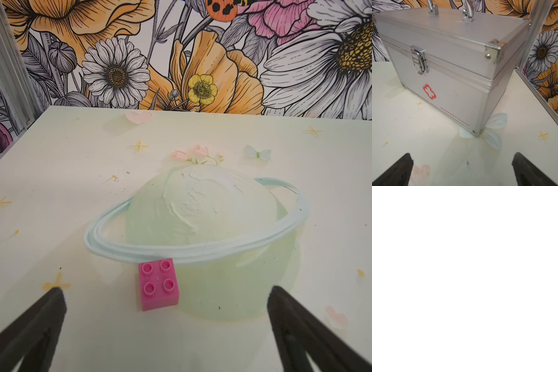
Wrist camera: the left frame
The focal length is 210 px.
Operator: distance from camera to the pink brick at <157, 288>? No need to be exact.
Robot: Around 17 cm.
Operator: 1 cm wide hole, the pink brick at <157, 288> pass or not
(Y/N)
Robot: N
